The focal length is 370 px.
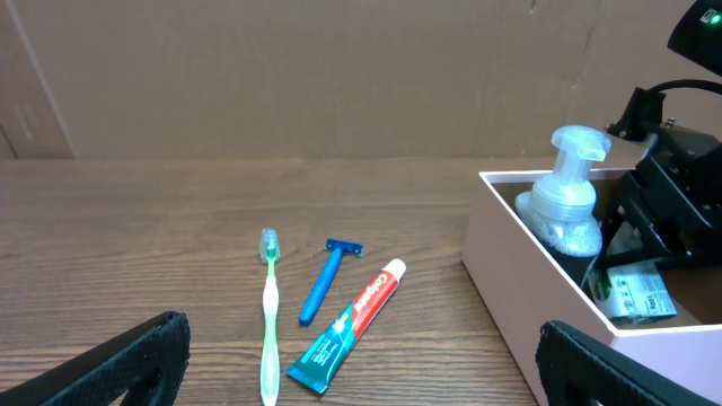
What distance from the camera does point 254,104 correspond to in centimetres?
55.6

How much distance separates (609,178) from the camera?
1.122 ft

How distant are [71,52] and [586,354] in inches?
26.03

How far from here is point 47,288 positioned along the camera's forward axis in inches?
13.45

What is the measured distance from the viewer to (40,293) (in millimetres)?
336

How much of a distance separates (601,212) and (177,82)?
0.564m

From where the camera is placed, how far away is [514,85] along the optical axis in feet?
1.857

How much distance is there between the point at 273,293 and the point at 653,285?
0.316 meters

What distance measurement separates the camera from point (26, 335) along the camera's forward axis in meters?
0.296

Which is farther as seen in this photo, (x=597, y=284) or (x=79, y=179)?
(x=79, y=179)

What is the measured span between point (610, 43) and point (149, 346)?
67.9cm

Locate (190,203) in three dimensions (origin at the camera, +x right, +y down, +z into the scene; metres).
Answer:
(-0.224, -0.002, 0.478)

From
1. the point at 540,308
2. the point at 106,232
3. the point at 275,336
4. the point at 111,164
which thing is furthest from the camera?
the point at 111,164

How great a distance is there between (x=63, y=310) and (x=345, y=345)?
0.254 metres

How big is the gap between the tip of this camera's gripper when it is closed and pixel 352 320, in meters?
0.212

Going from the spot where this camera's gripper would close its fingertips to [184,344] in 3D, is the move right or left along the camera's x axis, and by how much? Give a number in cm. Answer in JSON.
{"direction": "left", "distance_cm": 4.5}

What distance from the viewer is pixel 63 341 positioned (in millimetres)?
292

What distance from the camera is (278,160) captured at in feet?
1.965

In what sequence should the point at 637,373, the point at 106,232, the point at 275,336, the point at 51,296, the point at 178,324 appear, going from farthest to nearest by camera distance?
the point at 106,232
the point at 51,296
the point at 275,336
the point at 178,324
the point at 637,373

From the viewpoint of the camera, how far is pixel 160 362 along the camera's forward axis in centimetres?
8.3

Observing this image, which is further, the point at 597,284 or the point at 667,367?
the point at 597,284

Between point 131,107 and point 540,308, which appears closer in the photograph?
point 540,308

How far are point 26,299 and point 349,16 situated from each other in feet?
1.569

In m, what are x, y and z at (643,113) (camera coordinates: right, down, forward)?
(0.226, -0.073, 0.291)

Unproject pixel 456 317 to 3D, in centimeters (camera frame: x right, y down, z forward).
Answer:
(8.3, 9.9, 32.2)

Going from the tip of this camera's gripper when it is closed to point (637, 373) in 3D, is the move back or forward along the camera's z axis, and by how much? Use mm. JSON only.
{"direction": "back", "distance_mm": 30}

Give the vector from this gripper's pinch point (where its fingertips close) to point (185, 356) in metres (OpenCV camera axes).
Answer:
(-0.045, 0.006, 0.000)
